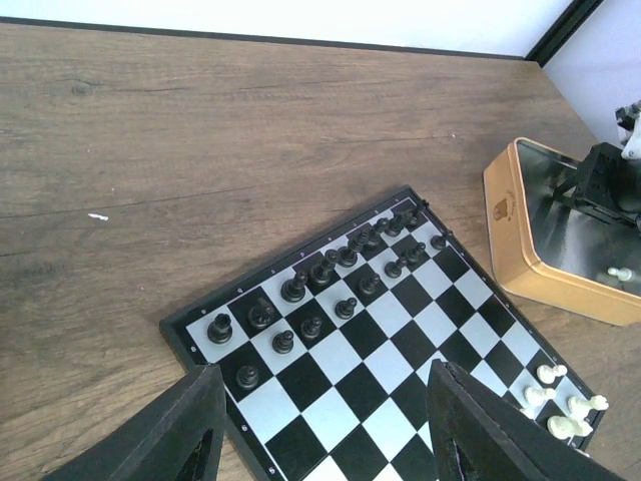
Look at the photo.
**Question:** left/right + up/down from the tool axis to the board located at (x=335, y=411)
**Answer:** Go 0.7 cm right and 15.6 cm down.

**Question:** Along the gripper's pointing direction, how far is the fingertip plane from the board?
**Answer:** 13.3 cm or so.

